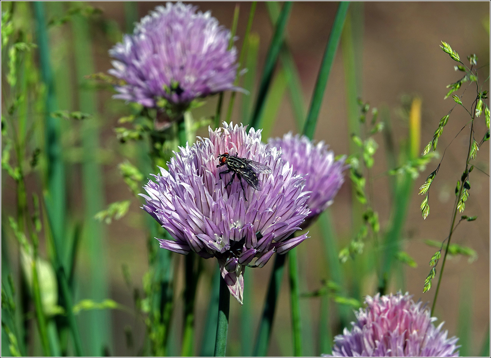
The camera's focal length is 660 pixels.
In the real scene, the green flower stem at (189,276) and the fly on flower at (242,170) are separated by 5 centimeters, point to point.
Of the green flower stem at (189,276) and the fly on flower at (242,170), the one nearer the lens is the fly on flower.
